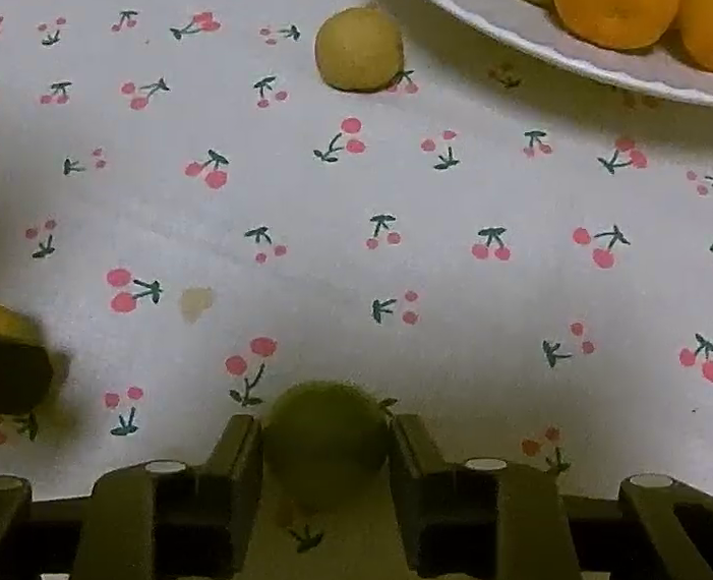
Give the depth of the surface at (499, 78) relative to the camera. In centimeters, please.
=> 24.2 cm.
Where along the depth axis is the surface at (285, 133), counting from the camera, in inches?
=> 9.1 in.
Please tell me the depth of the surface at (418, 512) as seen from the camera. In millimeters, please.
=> 104 mm.
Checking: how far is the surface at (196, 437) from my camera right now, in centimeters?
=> 18.0 cm.
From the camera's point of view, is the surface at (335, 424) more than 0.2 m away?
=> Nope.
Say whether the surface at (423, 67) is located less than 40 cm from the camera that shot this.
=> Yep.
